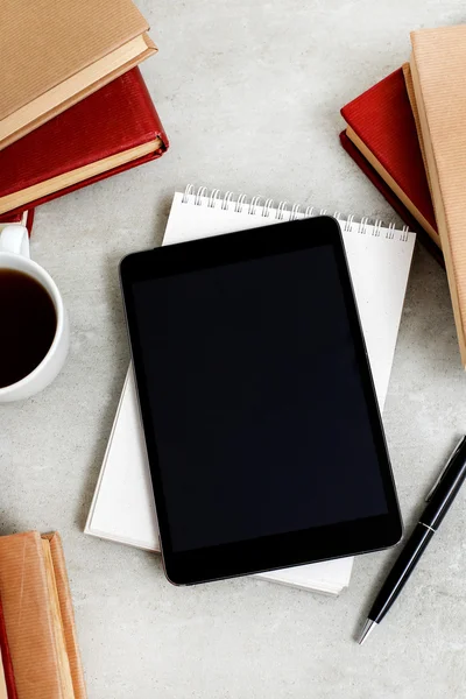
For a two-finger grasp, how wide is the spiral notebook (cm)? Leave out the unit.
16.4
For a two-finger grasp, how wide is the digital tablet (cm)? Leave out the unit.
13.5
The digital tablet, the notebook metal spiral binding: bigger?
digital tablet
what length is the spiral notebook
Measure in cm. Leave out the unit.
23.7
If you measured straight from the digital tablet seen at (256, 402) to the red hardcover book seen at (393, 145) with a ruler, what would you get (cm)? Leave out the unit.
17.5
How far away does the spiral notebook sit from the point where this was shot (cm)? Leave out the unit.
66.2
